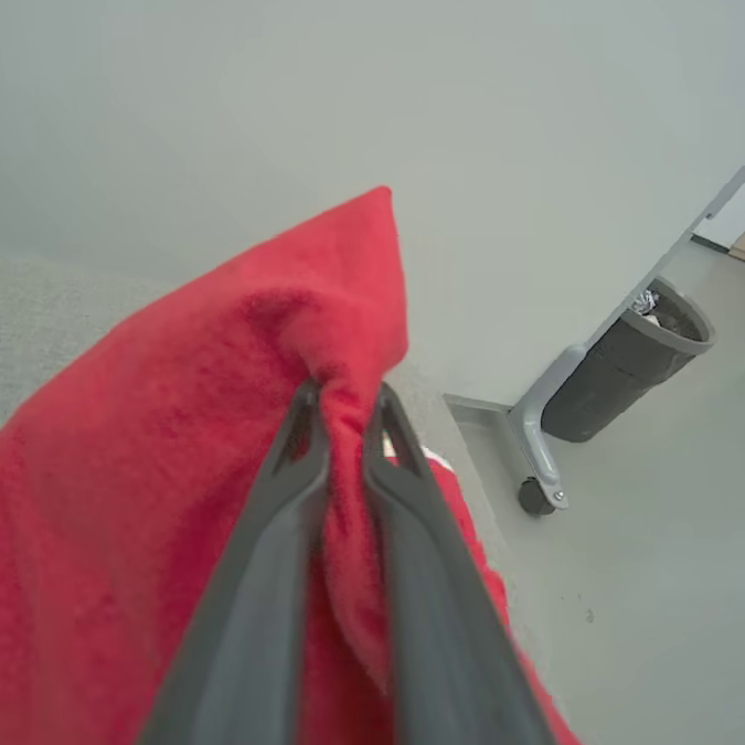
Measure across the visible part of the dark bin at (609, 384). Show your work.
Actual span ≈ 36.0 cm
Opposite edges: (557, 437), (691, 304)
Span in the image = √((691 − 557)² + (437 − 304)²) = 189 px
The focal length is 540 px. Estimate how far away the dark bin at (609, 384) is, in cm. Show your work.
Depth = focal length × actual span / span in the image = 540 × 36.0 / 189 = 102.9 cm
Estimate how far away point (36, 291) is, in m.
0.333
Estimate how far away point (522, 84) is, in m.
0.604
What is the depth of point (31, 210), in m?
0.619
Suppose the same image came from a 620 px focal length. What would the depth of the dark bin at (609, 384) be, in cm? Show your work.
Depth = focal length × actual span / span in the image = 620 × 36.0 / 189 = 118.1 cm
